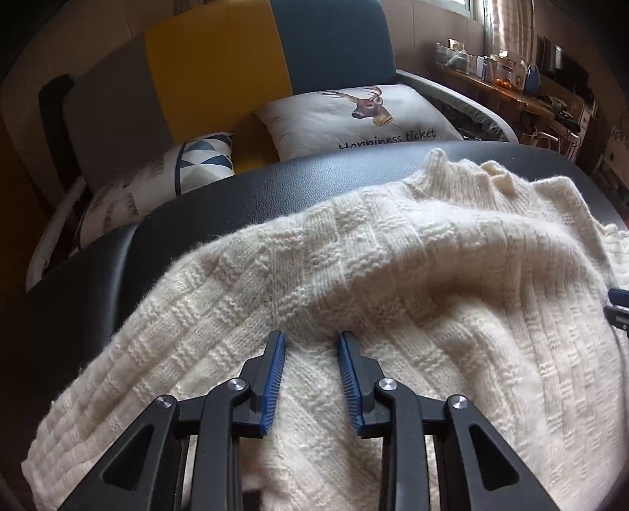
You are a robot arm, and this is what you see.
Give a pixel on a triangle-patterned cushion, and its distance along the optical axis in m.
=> (x=201, y=161), 0.490 m
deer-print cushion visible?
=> Yes
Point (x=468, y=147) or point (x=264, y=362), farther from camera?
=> Point (x=468, y=147)
